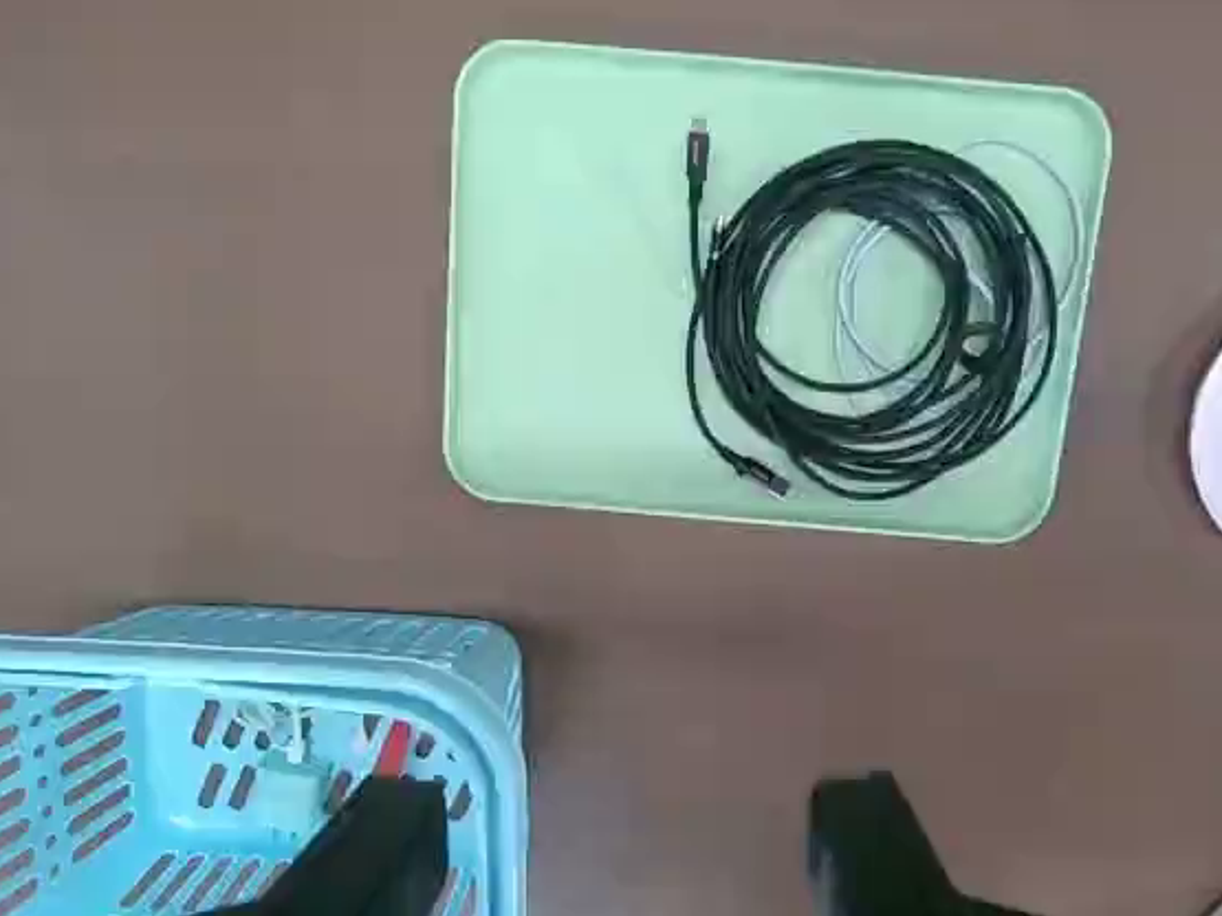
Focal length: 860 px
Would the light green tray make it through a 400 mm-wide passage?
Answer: yes
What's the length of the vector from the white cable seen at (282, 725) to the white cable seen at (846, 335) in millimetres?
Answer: 451 mm
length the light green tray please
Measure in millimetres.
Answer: 383 mm
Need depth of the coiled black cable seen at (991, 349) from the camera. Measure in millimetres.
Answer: 505 mm
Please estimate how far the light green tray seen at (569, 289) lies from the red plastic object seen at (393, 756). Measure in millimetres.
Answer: 332 mm
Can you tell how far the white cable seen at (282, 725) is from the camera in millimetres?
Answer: 574 mm
